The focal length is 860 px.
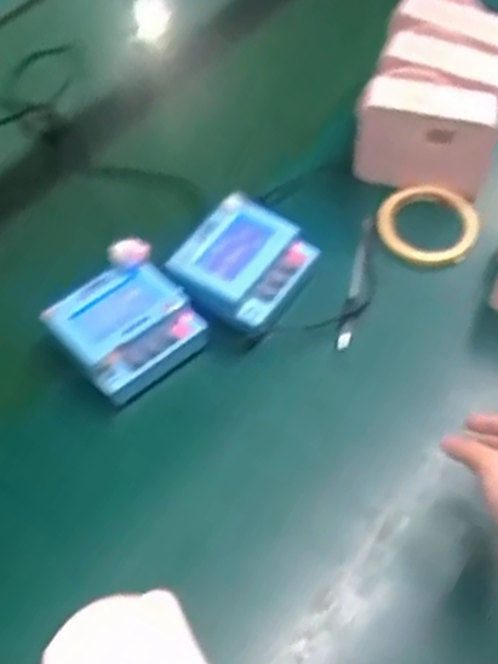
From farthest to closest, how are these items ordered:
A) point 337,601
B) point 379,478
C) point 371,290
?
point 371,290, point 379,478, point 337,601

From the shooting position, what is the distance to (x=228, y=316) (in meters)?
0.772

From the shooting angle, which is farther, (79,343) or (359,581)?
(79,343)

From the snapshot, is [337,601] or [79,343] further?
[79,343]

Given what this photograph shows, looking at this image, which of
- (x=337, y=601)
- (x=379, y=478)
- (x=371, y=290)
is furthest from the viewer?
(x=371, y=290)

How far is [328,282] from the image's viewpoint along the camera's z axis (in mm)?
797

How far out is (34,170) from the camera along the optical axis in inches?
34.16

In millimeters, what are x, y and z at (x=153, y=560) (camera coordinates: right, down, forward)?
(-93, 222, 824)

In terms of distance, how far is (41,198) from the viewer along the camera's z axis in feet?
2.840

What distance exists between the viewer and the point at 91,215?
0.897 m

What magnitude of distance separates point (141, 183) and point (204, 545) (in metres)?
0.373

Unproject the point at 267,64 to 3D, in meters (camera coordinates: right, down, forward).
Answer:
(0.030, -0.397, 1.341)

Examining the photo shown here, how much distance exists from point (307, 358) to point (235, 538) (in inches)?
7.16

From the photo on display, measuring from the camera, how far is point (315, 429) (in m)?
0.752

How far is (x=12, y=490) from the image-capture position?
33.23 inches

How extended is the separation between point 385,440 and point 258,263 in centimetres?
20.3

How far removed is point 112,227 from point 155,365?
0.718 ft

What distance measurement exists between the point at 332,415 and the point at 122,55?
2.347ft

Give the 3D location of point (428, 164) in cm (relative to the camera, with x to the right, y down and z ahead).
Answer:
(17.9, -16.5, 86.2)

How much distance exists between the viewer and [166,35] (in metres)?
1.277

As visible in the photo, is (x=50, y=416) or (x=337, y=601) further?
(x=50, y=416)

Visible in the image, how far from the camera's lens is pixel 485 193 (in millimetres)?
879

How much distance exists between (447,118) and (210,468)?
392 mm
